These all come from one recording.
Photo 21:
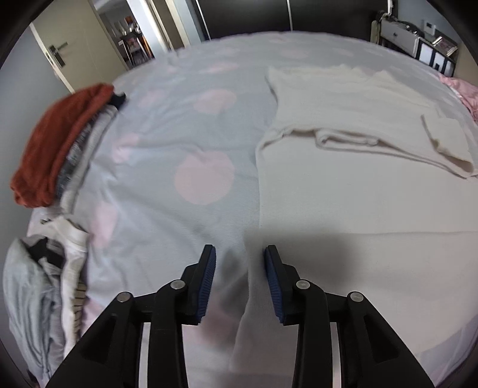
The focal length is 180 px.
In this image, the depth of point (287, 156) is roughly 17.9 centimetres.
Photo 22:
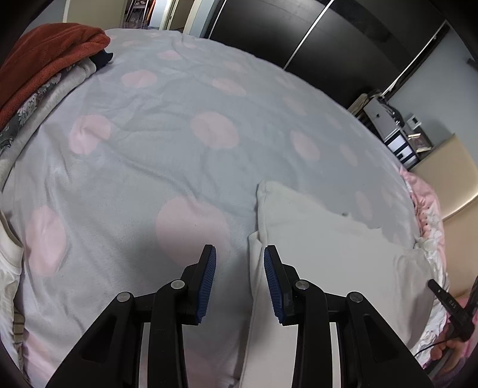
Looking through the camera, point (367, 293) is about 21.7 centimetres away.
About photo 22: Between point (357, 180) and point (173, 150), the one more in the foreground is point (173, 150).
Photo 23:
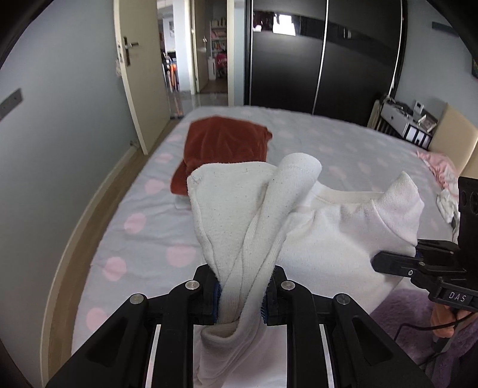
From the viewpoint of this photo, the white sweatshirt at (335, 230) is 15.3 centimetres away.
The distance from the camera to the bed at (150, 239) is 41.0 centimetres.
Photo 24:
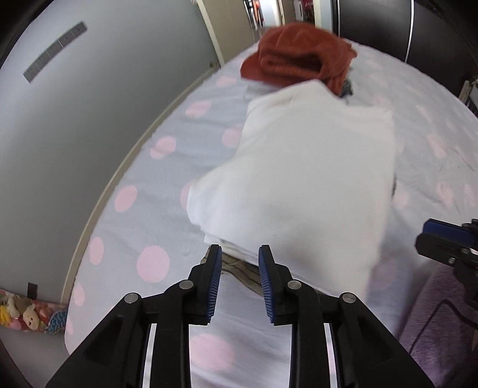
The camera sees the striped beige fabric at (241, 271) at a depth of 20.5 centimetres.
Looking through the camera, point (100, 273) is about 29.6 centimetres away.
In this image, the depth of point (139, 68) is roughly 80.6 centimetres.
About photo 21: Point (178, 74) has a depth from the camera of 37.4 centimetres.
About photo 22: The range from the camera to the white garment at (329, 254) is 21.1 centimetres.
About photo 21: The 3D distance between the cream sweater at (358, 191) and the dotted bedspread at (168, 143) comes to 23.6 centimetres.
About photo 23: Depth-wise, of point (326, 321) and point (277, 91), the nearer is point (326, 321).
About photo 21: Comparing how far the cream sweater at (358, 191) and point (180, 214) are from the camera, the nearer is the cream sweater at (358, 191).
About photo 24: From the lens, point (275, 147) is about 18.6 centimetres away.
